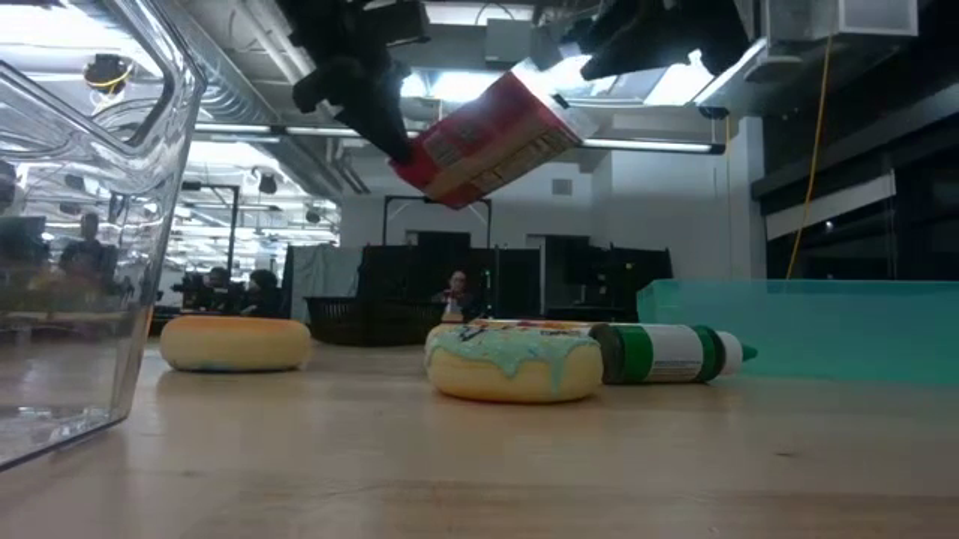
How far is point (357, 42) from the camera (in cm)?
41.7
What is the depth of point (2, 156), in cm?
40.5
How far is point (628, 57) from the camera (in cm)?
36.6
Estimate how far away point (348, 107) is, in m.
0.43
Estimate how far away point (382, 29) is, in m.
0.41
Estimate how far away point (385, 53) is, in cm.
46.3
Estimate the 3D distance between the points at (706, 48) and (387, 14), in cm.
25.4
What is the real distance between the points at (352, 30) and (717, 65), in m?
0.29
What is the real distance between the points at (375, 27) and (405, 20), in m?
0.03
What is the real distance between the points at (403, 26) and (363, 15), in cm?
3.6
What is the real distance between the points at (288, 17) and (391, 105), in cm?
11.1
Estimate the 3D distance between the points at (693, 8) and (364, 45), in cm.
26.0
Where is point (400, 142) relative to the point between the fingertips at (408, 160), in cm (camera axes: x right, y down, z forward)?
-0.5, -1.4, -1.5
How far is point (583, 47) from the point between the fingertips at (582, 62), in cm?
2.5
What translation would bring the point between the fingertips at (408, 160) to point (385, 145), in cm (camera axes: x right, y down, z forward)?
-1.9, -1.1, -1.4
